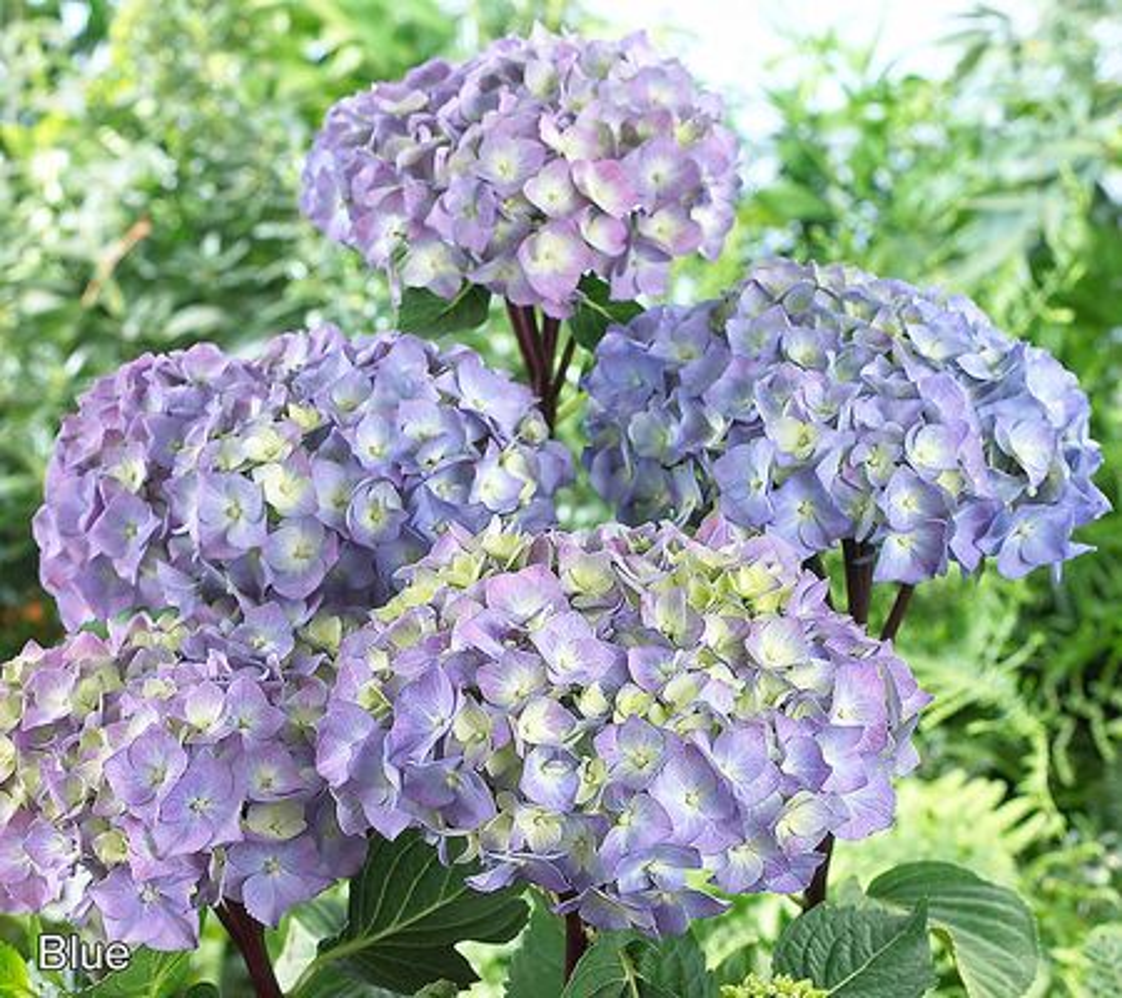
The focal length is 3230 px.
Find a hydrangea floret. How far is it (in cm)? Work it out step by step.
Pixel: (622, 719)
Edge pixels: (332, 699), (906, 734)
Apparent size = √((906 - 332)² + (734 - 699)²) = 575 px
Physical size ≈ 17.2 cm
Distance from the camera = focal length · physical size / apparent size = 3230 · 17.2 / 575 = 96.6 cm
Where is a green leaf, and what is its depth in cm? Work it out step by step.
Pixel: (442, 310)
Edge pixels: (397, 315), (489, 305)
Apparent size = √((489 - 397)² + (315 - 305)²) = 93 px
Physical size ≈ 3.4 cm
Distance from the camera = focal length · physical size / apparent size = 3230 · 3.4 / 93 = 118.1 cm
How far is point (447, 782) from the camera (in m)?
0.961
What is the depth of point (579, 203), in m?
1.133
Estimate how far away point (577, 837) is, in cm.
95.2
